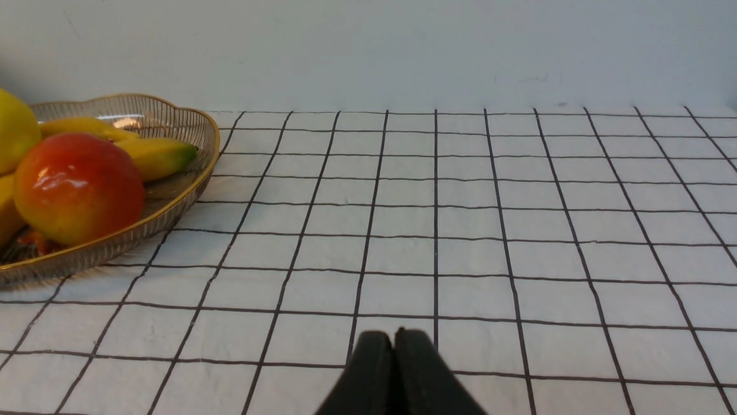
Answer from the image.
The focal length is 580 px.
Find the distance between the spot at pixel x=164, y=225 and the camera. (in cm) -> 40.3
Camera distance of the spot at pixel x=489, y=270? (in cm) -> 36.7
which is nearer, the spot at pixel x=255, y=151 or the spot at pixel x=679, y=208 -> spot at pixel x=679, y=208
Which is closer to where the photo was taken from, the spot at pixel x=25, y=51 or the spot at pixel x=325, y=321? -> spot at pixel x=325, y=321
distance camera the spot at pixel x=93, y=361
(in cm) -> 32.1
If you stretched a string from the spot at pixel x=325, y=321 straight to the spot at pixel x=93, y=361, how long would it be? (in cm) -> 12.9
